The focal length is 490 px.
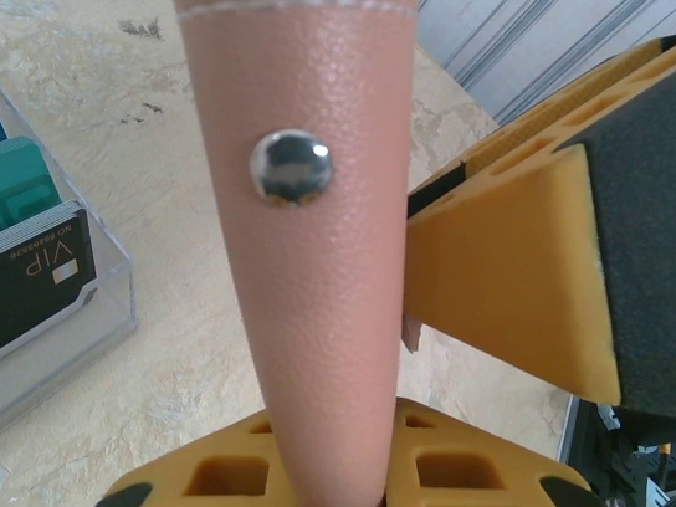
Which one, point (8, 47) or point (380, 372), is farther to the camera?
point (8, 47)

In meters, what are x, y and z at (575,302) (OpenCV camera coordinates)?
(0.030, 0.006, 0.060)

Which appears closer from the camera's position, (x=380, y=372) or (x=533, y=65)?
(x=380, y=372)

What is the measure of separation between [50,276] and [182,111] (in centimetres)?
16.6

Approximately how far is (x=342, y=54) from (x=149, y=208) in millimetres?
265

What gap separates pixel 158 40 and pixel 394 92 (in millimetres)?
363

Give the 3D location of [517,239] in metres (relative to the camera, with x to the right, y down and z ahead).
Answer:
(0.024, -0.002, 0.064)

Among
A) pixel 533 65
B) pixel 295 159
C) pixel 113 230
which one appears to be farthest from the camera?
pixel 533 65

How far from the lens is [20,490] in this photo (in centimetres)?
19.0

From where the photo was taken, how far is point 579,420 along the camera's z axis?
1.259ft

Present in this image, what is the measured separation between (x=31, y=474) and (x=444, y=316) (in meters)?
0.20

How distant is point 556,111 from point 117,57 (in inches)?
12.19

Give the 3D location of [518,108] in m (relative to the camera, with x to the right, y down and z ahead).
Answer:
(0.234, -0.187, 0.620)

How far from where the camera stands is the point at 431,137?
0.48 m

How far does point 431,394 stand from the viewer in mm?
322

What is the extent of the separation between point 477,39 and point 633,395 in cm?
62.5

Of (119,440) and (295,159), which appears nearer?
(295,159)

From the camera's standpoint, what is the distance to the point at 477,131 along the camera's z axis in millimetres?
539

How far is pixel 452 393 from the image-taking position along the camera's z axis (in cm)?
33.3

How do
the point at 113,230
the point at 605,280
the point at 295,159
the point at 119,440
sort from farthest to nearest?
1. the point at 113,230
2. the point at 119,440
3. the point at 605,280
4. the point at 295,159

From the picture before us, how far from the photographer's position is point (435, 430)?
3.06 inches

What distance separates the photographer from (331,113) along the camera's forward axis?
0.04 m

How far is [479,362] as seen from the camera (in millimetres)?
361
